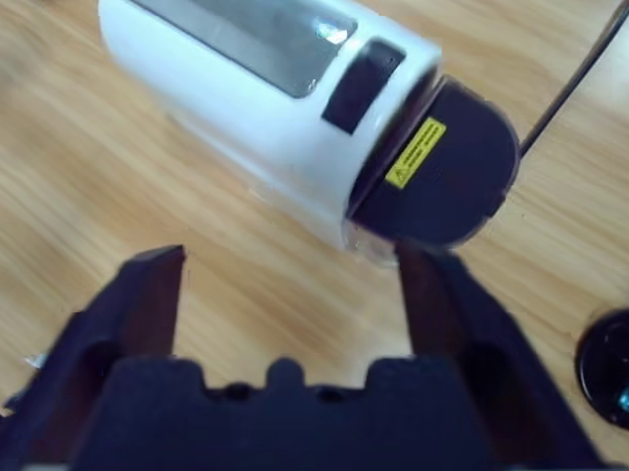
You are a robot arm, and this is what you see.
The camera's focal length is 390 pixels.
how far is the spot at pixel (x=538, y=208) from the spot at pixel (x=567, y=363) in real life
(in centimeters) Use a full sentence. In the real scene, the spot at pixel (x=567, y=363) and the spot at pixel (x=538, y=208) are separated by 14.8 centimeters, point to point.
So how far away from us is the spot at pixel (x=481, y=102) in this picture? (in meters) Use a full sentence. The distance from the camera to the spot at pixel (x=481, y=102) is 0.250 meters.
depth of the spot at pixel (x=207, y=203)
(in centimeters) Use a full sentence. The z-distance from the camera to the spot at pixel (x=207, y=203) is 43.4 centimeters.
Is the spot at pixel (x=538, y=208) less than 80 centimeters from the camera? Yes.
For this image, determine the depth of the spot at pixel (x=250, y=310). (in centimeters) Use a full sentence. The distance between the lens and the spot at pixel (x=250, y=310) is 40.9 centimeters.
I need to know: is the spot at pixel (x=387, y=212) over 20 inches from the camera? No.
